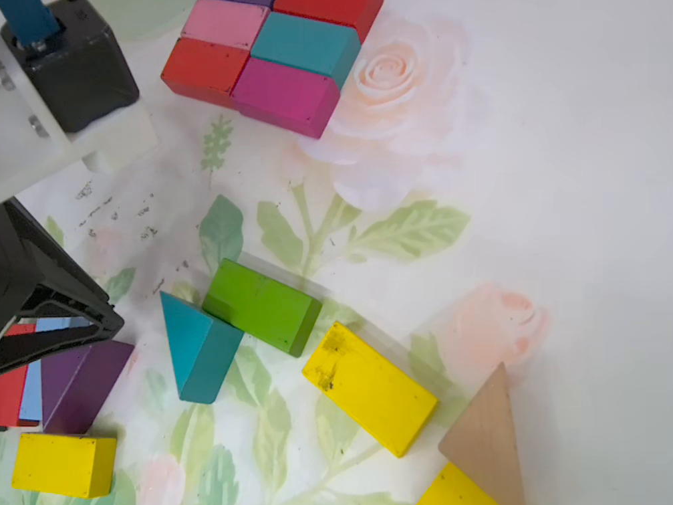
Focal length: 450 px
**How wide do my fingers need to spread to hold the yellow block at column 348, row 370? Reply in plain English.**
Probably around 2.9 cm.

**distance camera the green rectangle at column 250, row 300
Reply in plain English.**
About 23.5 cm from the camera.

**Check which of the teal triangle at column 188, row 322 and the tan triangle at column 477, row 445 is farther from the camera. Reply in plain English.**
The teal triangle, by depth.

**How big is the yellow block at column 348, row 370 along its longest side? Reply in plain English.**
My estimate is 5.9 cm.

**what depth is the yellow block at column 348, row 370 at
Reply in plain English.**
20.9 cm from the camera.

